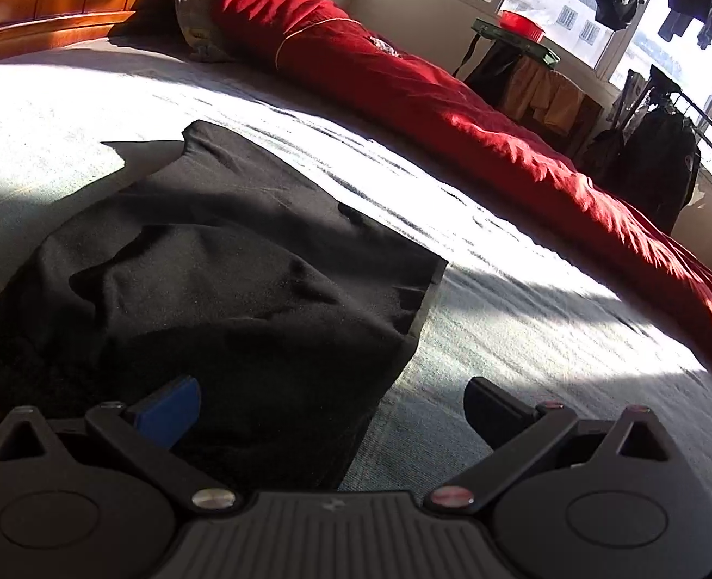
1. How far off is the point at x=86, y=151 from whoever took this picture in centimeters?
31.0 centimeters.
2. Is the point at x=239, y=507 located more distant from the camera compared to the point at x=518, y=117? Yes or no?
no
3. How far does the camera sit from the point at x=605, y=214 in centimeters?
Close to 73.3 centimeters.
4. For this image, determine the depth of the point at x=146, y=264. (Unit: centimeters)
I'd estimate 19.4 centimeters.
